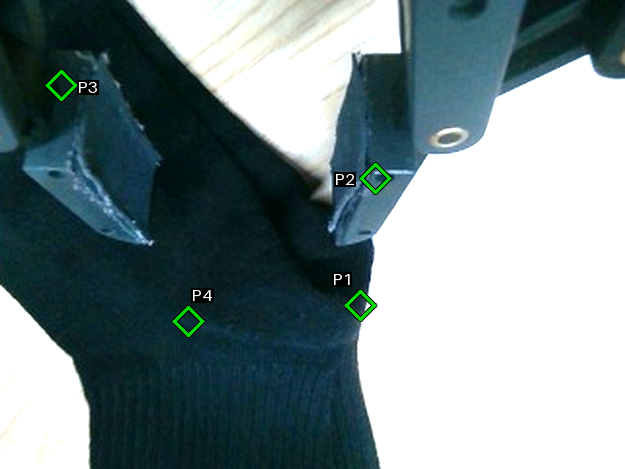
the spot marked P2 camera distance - 0.07 m
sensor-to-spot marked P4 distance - 0.12 m
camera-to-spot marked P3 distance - 0.07 m
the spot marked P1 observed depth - 0.12 m
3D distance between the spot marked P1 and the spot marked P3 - 0.09 m
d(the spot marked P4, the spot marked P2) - 0.07 m
